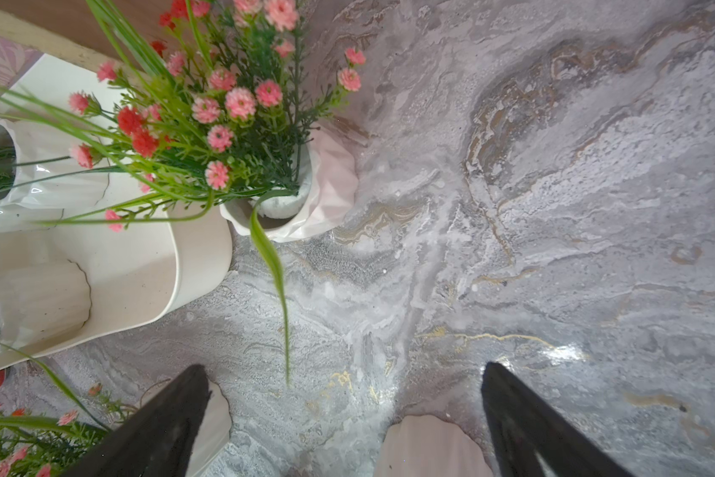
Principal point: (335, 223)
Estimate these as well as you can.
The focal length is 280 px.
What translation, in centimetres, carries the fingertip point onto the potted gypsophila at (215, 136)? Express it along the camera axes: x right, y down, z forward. [-5.0, -8.1, 1.6]
